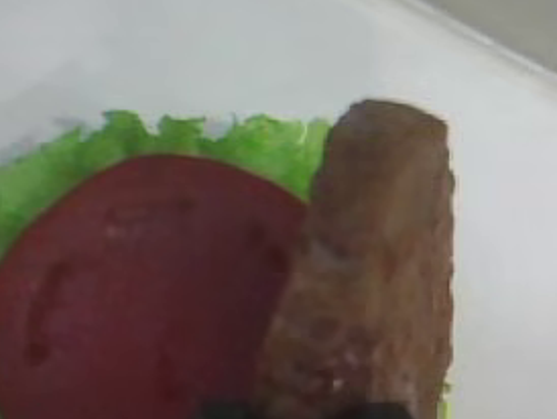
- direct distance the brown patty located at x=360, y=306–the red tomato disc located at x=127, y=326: 10 cm
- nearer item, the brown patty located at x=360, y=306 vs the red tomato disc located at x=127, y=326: The brown patty
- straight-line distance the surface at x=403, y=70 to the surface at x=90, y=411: 11 cm
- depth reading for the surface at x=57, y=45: 24 cm
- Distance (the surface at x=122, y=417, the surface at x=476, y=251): 10 cm
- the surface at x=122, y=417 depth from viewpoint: 21 cm
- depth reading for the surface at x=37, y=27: 24 cm
